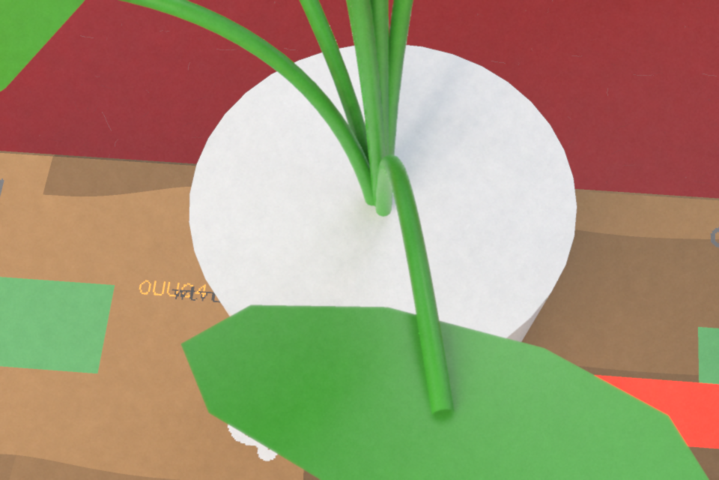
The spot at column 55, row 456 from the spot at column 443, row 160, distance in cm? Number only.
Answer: 14.7
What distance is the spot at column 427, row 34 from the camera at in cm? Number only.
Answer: 155.0
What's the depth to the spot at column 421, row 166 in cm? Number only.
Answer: 38.4
